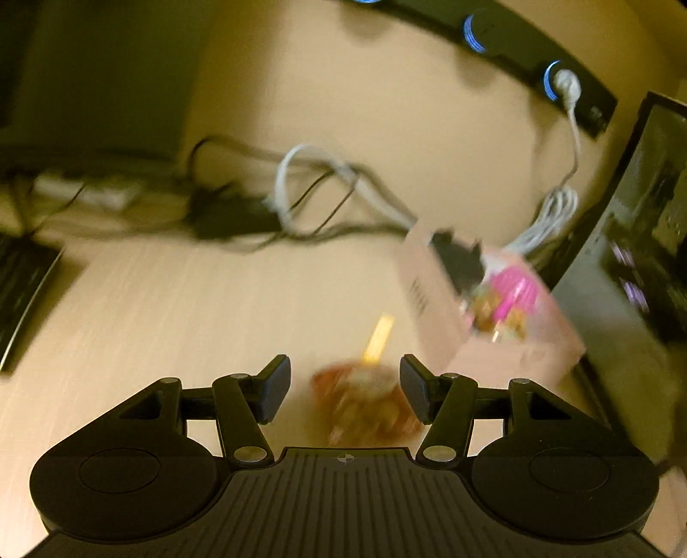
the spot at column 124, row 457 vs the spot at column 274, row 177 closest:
The spot at column 124, row 457.
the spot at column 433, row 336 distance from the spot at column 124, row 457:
27.7 cm.
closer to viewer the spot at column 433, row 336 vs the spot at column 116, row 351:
The spot at column 116, row 351.
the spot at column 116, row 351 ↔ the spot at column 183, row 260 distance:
12.8 cm.
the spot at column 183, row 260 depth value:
30.1 cm.
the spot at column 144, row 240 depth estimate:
30.2 cm.
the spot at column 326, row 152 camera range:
37.5 cm.
